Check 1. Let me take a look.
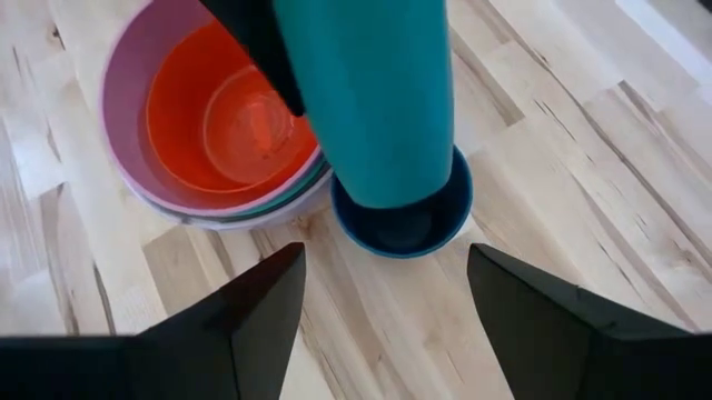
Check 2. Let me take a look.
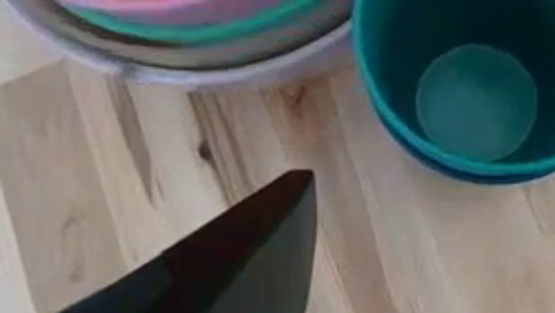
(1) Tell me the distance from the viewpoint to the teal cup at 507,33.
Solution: Around 25.7 centimetres.
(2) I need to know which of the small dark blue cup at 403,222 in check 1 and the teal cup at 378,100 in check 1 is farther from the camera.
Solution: The small dark blue cup.
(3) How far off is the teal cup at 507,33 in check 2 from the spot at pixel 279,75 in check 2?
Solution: Around 10.1 centimetres.
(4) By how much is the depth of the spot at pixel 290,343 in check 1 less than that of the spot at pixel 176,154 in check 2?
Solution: 22.6 centimetres.
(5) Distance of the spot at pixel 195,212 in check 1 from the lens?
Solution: Around 21.6 centimetres.
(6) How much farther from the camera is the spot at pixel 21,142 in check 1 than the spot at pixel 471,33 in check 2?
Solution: 10.1 centimetres.
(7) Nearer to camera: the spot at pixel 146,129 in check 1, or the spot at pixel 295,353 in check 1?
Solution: The spot at pixel 146,129 in check 1.
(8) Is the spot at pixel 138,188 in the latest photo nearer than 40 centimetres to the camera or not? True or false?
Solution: True.
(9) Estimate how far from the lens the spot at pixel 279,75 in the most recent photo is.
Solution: Around 22.4 centimetres.
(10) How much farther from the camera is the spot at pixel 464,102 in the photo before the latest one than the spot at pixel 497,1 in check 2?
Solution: 8.5 centimetres.
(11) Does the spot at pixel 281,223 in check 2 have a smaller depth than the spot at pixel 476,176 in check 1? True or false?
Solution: True.
